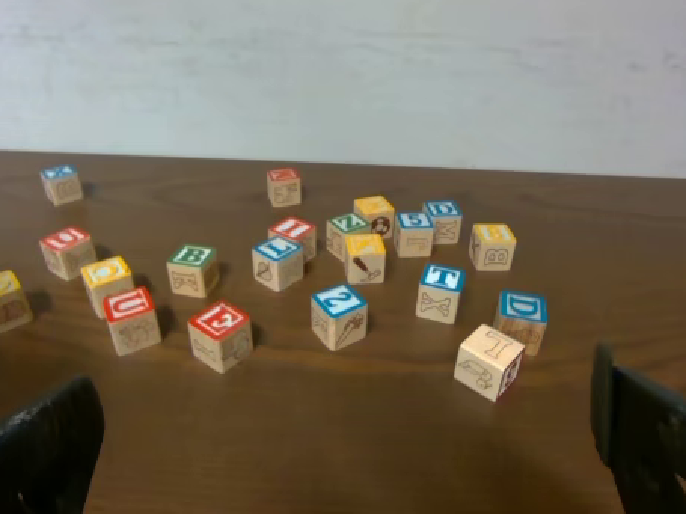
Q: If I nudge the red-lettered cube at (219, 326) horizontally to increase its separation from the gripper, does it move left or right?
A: Left
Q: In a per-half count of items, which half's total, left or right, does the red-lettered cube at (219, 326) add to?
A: Left
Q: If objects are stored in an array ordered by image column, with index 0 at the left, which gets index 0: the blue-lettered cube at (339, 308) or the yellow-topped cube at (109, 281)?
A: The yellow-topped cube
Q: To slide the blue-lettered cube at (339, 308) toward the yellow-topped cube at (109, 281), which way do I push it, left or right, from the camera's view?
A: Left
